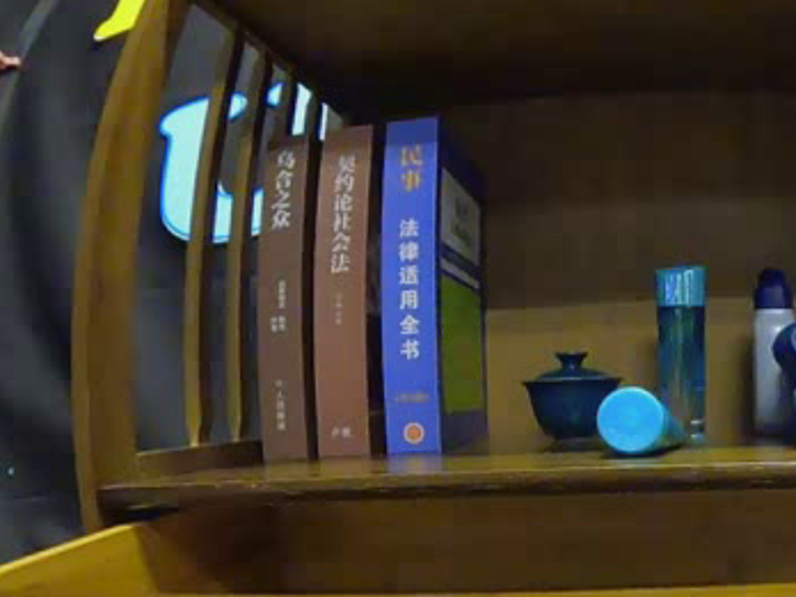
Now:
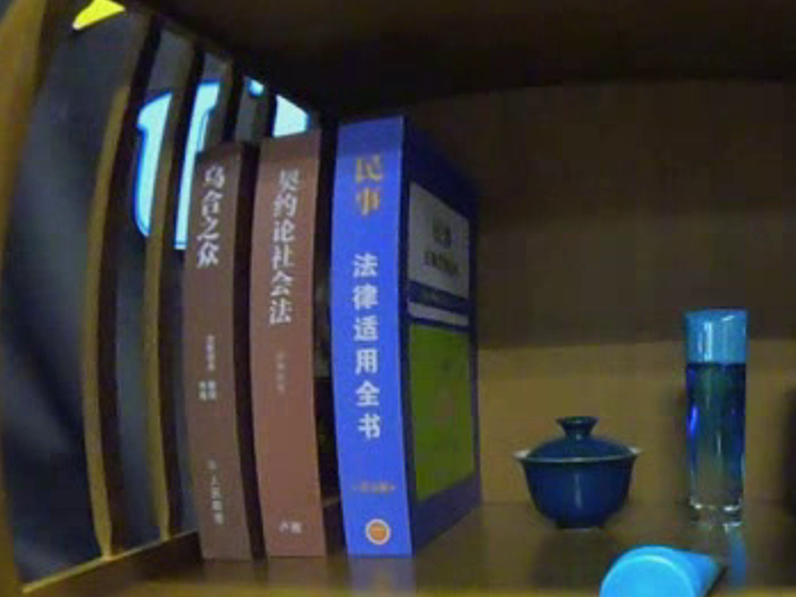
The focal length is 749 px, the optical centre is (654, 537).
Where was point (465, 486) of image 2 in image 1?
[475, 416]
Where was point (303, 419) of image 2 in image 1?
[356, 346]
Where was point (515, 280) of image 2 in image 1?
[515, 254]
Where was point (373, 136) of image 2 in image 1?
[414, 130]
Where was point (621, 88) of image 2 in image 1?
[602, 98]
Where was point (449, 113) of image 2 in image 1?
[467, 118]
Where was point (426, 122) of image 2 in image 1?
[452, 123]
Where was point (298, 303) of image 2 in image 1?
[354, 257]
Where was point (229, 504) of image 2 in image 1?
[292, 414]
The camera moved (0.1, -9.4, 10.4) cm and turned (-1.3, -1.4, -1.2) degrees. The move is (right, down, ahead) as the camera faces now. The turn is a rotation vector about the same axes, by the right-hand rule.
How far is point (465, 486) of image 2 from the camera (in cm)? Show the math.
In image 1: (475, 416)
Lens distortion: too large to triangulate
Depth by eye ≈ 52.3 cm
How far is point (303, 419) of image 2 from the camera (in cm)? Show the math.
In image 1: (356, 346)
Lens distortion: too large to triangulate
Depth by eye ≈ 37.9 cm
